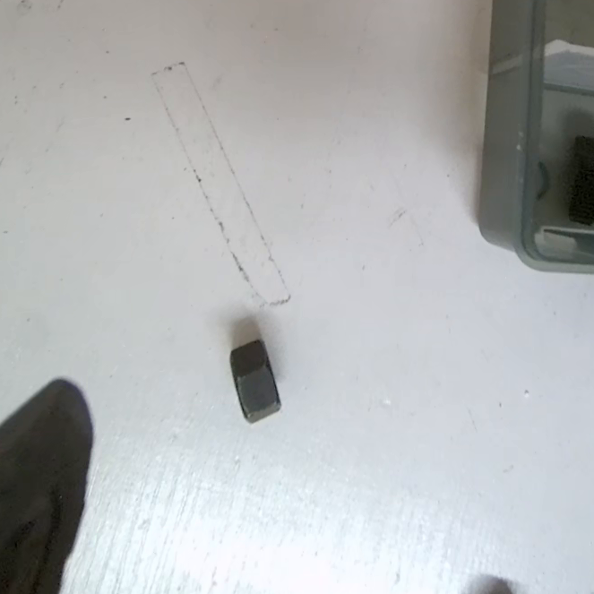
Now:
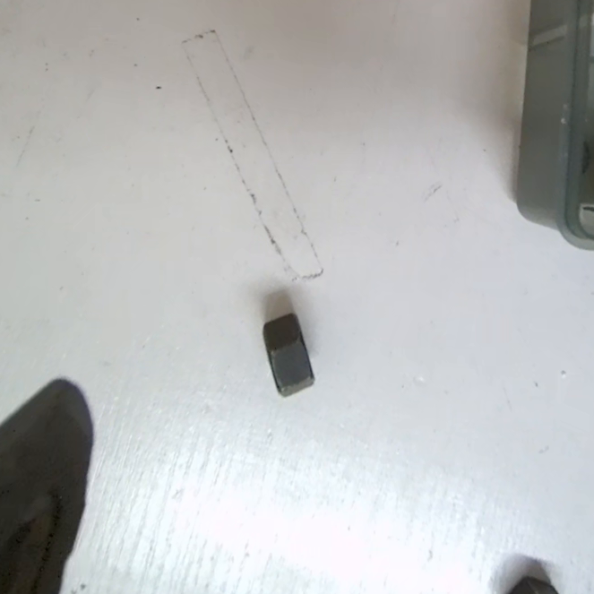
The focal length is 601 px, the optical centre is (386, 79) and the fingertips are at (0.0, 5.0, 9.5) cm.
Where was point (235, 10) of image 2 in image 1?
[204, 42]
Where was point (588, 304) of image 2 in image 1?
[548, 323]
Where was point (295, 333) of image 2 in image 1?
[262, 359]
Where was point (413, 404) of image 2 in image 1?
[379, 427]
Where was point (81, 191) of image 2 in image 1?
[50, 222]
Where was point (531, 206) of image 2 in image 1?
[492, 229]
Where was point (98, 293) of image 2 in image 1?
[65, 323]
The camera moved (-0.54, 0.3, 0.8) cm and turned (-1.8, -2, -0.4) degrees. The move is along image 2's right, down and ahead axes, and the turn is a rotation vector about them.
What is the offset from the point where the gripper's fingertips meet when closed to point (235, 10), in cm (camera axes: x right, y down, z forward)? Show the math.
Same point in image 1: (204, 42)
Lens distortion: small, but non-square pixels can throw off triangulation
Depth ≈ 21.5 cm
Right of the camera ≈ -5.4 cm
Down from the camera ≈ -2.3 cm
Offset = (right, down, depth) - fingertips = (-5.4, -2.3, 21.5) - (0.0, 5.0, 9.5) = (-5.4, -7.3, 12.0) cm
Would the fingertips close on that exact spot? no
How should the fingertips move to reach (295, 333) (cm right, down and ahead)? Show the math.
Same point in image 1: (262, 359)
Lens distortion: small
Without the rotation = (262, 359) rotated by (1.8, 2, 0.4) degrees = (283, 334)
Disparity in x = 283 - 295 = -12 px
Pixels from centre = 283 - 386 = -103 px
Depth = (focal length × move right - pixels from centre × move ahead) / disparity = (601 × (-0.54) - (-103) × 0.8) / (-12) = (-324.54 - (-82.4)) / (-12) = -242.14 / (-12) = 20.2 cm
Right of the camera ≈ -3.1 cm
Down from the camera ≈ 8.0 cm
Offset = (right, down, depth) - fingertips = (-3.1, 8.0, 20.2) - (0.0, 5.0, 9.5) = (-3.1, 3.0, 10.7) cm
Would the fingertips close on that exact spot? no
